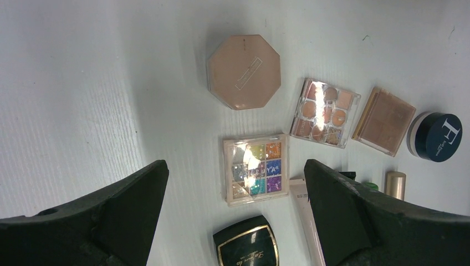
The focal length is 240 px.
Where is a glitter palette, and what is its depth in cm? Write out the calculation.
Pixel: (256, 154)
Edges: (225, 171), (287, 169)
Size in the image = sqrt((287 - 225)**2 + (171 - 169)**2) = 62 px
Real size ~ 7.0 cm
Distance from the camera = focal length * real size / size in the image = 240 * 7.0 / 62 = 27.1 cm
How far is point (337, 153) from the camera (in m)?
0.29
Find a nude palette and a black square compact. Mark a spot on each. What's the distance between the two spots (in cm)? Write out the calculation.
Nude palette: at (327, 106), depth ~ 26.5 cm
Black square compact: at (245, 241), depth ~ 25.3 cm
Gap in the image plane ~ 17.0 cm
Depth gap = 26.5 - 25.3 = 1.2 cm
Distance = sqrt(gap in the image plane**2 + depth gap**2) = sqrt(17.0**2 + 1.2**2) = 17.0 cm
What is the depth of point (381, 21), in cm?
27.2
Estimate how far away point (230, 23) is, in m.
0.22
